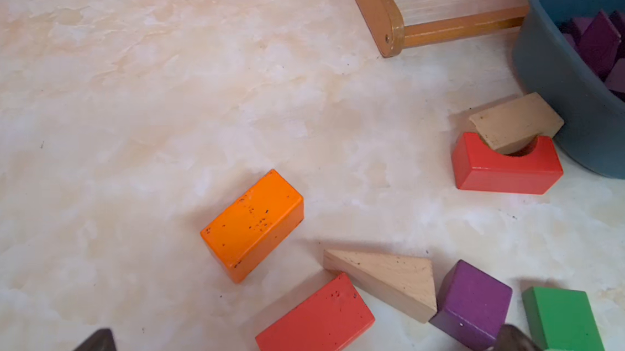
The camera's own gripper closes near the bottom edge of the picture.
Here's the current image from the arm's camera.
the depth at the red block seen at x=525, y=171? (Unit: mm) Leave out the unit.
237
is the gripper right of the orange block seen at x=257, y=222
yes
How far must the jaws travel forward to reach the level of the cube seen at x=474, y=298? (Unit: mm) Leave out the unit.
73
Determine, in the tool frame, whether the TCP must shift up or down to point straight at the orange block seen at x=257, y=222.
down
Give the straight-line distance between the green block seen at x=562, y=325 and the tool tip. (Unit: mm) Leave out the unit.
179
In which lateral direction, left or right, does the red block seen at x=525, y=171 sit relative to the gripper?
right
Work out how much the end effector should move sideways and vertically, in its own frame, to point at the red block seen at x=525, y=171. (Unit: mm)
144 to the right, 40 down
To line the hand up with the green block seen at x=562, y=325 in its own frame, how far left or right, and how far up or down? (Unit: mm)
140 to the right, 87 down
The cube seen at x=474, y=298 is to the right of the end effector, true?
yes
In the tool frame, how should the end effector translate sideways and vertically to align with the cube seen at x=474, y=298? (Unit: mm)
90 to the right, 71 down
